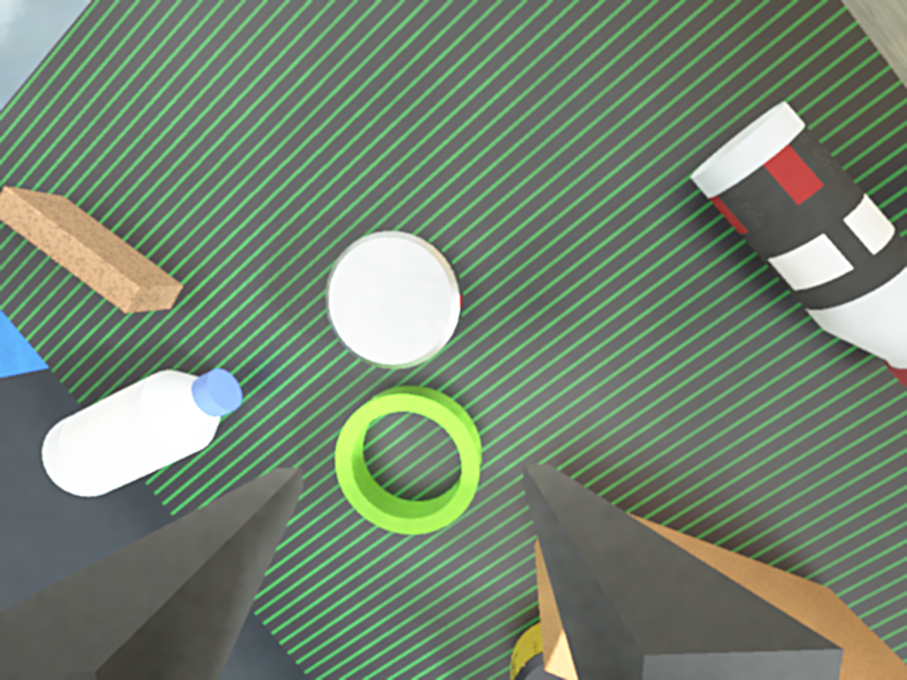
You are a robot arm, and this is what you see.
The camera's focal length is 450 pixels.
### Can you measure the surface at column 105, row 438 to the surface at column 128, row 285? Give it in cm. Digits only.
9.8

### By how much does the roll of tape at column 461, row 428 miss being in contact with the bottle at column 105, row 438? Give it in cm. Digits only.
7.3

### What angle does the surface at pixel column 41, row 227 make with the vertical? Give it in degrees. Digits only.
89

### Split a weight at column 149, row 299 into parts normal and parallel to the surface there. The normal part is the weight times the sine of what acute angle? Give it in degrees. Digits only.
0

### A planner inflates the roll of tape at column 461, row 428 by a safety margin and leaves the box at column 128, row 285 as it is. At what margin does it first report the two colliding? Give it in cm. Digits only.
15.8

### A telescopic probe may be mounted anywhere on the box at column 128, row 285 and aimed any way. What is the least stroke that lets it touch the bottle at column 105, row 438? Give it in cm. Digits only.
4.3

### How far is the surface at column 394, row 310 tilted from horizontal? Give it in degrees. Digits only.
0

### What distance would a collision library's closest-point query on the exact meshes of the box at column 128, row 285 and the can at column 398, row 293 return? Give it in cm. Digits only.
12.1

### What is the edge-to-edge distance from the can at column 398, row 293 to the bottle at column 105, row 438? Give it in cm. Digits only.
8.8

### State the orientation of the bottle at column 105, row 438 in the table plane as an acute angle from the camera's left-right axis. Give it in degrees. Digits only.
25

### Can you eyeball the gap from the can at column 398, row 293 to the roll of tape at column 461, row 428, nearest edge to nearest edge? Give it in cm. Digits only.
1.8

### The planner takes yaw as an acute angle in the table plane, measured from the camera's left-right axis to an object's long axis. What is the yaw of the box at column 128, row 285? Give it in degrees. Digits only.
36

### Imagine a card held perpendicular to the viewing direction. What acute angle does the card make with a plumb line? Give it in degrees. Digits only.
79

